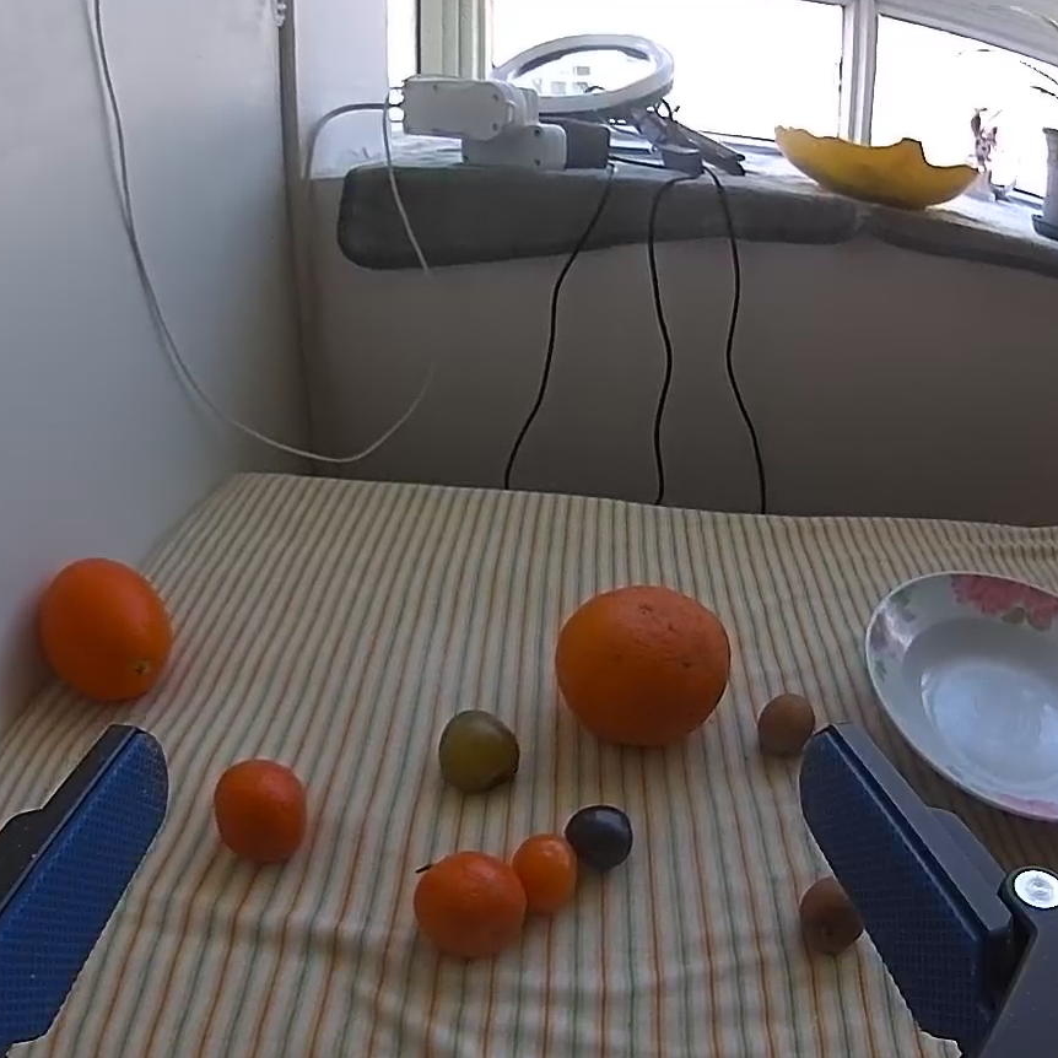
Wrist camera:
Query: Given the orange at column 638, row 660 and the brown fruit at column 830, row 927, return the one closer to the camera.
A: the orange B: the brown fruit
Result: B
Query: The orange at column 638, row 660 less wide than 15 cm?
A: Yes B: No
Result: A
